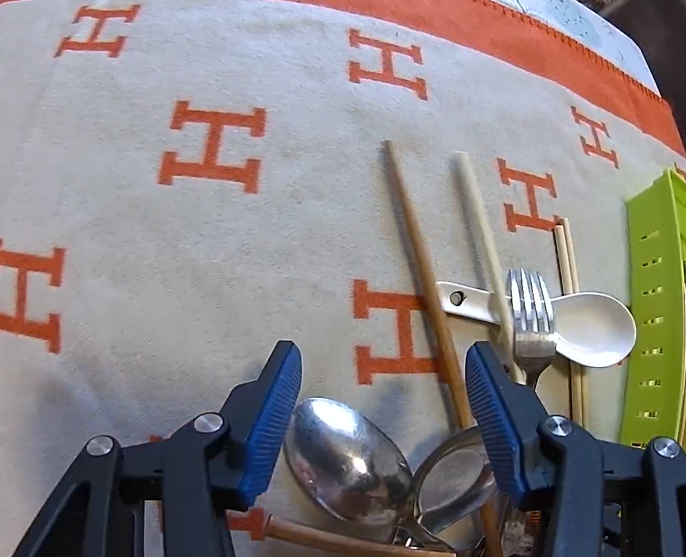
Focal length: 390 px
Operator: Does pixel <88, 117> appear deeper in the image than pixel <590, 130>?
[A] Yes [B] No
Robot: [B]
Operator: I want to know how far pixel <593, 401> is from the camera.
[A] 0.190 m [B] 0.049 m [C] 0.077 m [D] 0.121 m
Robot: [A]
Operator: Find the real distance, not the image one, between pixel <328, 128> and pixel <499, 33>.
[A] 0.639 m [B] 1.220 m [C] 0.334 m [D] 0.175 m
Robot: [D]
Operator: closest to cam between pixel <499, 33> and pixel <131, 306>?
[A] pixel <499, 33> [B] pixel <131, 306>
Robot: [B]
